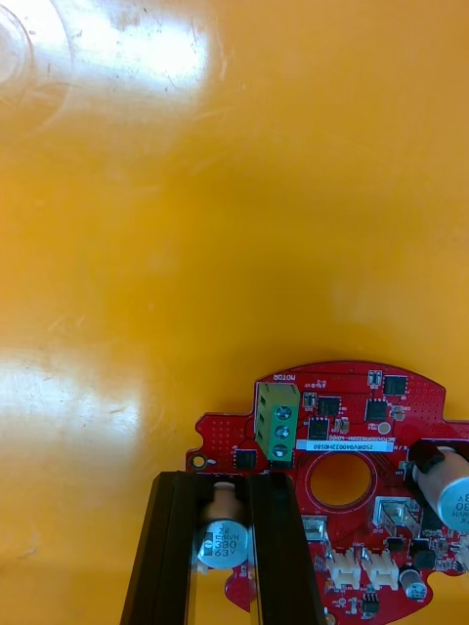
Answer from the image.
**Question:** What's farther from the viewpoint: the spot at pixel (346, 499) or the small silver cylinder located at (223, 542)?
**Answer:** Ranking the spot at pixel (346, 499) and the small silver cylinder located at (223, 542) by depth, the farther comes out as the spot at pixel (346, 499).

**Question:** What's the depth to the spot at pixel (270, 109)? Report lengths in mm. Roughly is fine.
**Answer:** From the viewpoint of this photo, the spot at pixel (270, 109) is 96 mm away.

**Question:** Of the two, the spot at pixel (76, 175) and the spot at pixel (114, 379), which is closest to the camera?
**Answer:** In the comparison between the spot at pixel (76, 175) and the spot at pixel (114, 379), the closer to the camera is the spot at pixel (76, 175).

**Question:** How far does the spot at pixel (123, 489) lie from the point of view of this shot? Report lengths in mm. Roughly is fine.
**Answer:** The spot at pixel (123, 489) appears at a camera distance of 135 mm.

